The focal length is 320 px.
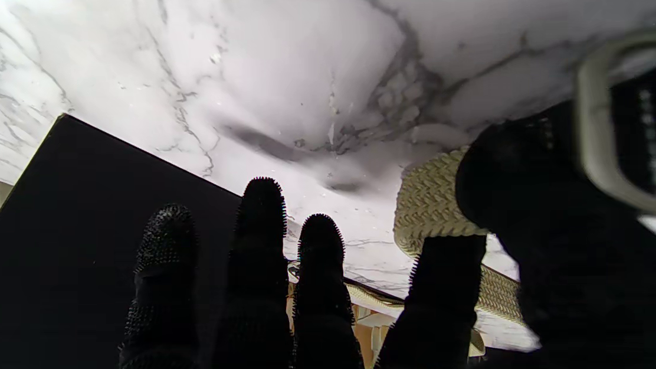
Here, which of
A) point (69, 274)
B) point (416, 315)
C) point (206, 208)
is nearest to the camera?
point (416, 315)

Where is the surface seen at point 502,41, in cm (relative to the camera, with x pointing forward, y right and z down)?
(7.9, 4.2, -3.5)

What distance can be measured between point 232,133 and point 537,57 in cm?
11.7

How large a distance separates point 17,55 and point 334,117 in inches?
5.24

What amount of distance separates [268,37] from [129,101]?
0.283 feet

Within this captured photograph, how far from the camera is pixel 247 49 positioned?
98 millimetres

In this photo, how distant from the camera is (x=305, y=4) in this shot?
81 millimetres

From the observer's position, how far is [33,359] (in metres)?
0.136

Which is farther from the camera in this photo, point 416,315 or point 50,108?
point 50,108

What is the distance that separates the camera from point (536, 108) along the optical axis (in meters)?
0.097

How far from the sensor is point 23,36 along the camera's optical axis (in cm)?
11.3

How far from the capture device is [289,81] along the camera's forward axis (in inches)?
4.23

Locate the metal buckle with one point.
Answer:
[594, 124]

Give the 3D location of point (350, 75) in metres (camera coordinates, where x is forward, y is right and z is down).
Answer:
(0.100, 0.007, -0.034)

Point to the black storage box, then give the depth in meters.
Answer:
(64, 230), 0.151 meters

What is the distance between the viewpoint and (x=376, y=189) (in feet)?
0.554

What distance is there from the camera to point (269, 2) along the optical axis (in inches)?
3.23

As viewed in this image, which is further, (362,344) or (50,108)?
(362,344)

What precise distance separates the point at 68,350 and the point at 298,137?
0.147 metres
